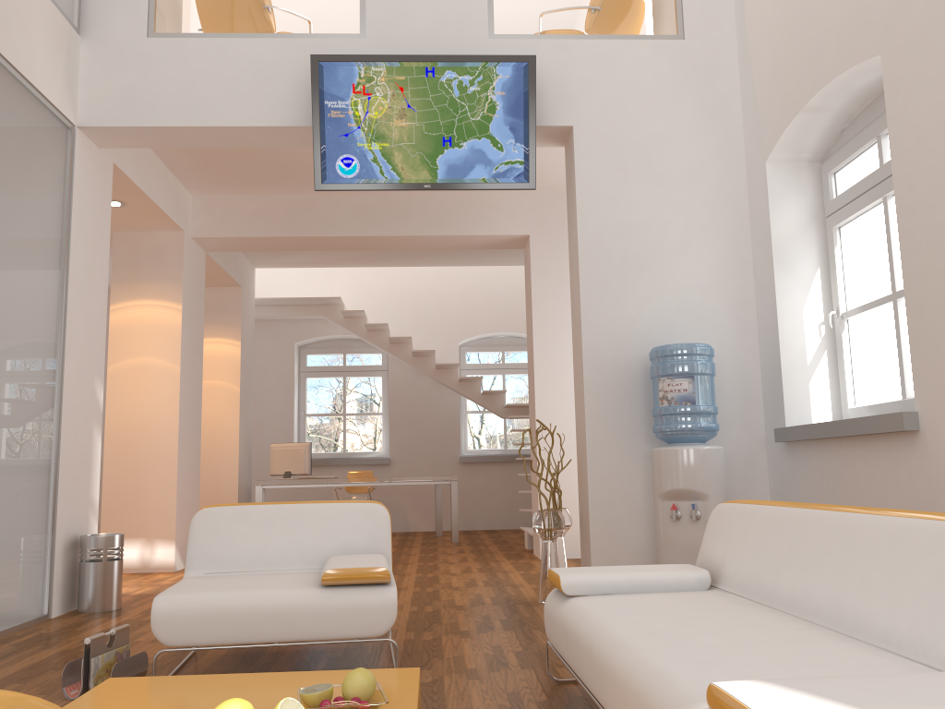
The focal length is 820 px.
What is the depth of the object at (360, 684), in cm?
225.9
